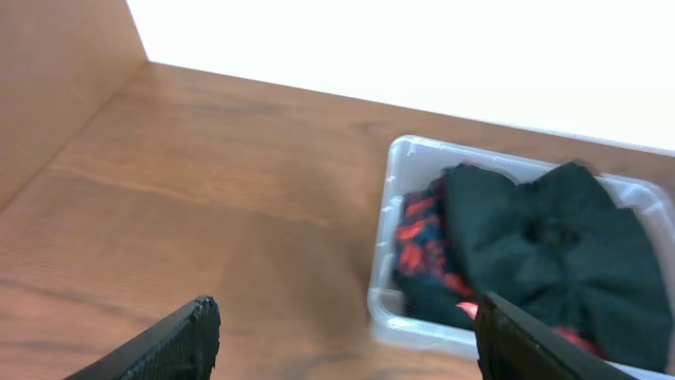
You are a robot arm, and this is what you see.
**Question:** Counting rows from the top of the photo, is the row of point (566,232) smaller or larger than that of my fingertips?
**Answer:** smaller

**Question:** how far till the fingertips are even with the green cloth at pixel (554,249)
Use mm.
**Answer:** about 258 millimeters

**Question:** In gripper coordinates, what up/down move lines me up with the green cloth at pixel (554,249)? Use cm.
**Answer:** down: 16.5 centimeters

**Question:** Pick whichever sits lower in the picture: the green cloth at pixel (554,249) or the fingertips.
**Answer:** the fingertips

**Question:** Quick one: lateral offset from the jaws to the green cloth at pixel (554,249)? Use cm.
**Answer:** right: 25.2 centimeters

